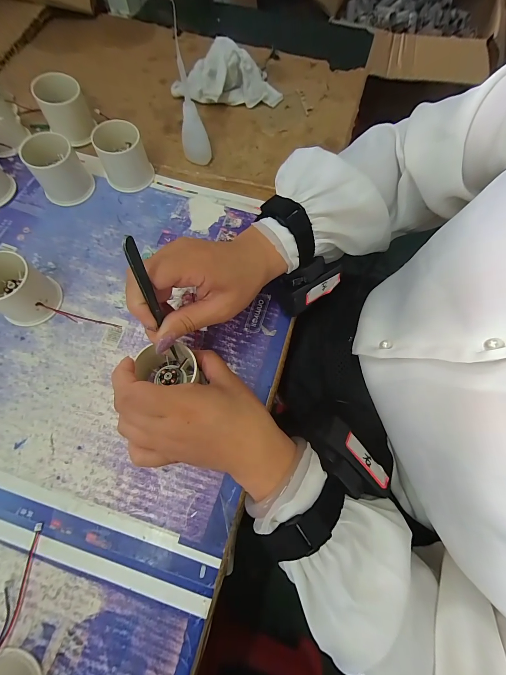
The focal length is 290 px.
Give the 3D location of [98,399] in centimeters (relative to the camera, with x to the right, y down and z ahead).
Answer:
(-14.3, 5.7, 26.5)

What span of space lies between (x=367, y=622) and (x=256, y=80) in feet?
1.896

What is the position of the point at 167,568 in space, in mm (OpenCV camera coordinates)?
(-67, 180, 223)

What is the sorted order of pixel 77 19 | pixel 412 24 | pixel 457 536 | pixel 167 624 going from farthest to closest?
1. pixel 412 24
2. pixel 77 19
3. pixel 167 624
4. pixel 457 536

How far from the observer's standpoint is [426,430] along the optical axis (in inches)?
7.66

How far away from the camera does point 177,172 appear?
14.28 inches

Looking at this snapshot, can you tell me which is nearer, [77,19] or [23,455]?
[23,455]

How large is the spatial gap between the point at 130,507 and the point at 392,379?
23.8 centimetres

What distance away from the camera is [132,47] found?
1.460 ft

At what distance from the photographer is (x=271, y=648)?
701 millimetres

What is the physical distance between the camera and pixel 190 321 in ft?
0.697

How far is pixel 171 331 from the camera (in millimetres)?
208

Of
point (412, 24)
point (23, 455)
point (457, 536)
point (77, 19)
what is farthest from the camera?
point (412, 24)

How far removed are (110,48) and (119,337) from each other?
47.3cm

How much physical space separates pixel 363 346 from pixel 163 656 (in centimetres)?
27.8

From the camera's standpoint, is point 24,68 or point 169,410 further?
point 24,68

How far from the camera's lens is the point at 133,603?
215 millimetres

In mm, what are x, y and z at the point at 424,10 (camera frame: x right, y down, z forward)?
(692, -1320, 1157)

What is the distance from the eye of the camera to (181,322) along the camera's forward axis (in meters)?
0.210

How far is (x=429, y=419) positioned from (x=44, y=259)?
392mm

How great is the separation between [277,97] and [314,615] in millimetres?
582

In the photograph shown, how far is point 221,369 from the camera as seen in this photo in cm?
24.4

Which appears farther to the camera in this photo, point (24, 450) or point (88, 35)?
point (88, 35)
